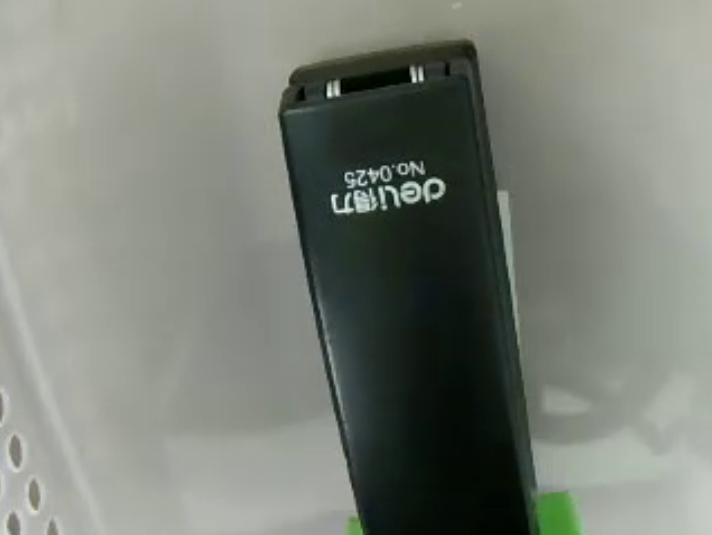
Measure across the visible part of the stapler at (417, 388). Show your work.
True size ≈ 2.7 cm
Edges: (335, 403), (520, 371)
Size in the image = √((520 - 335)² + (403 - 371)²) = 188 px
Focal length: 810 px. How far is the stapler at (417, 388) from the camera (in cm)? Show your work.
Depth = focal length · true size / size in the image = 810 · 2.7 / 188 = 11.6 cm
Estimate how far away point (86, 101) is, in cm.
13.8
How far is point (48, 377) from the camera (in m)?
0.165
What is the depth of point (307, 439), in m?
0.174
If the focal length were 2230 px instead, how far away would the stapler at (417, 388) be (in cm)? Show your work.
Depth = focal length · true size / size in the image = 2230 · 2.7 / 188 = 32.0 cm
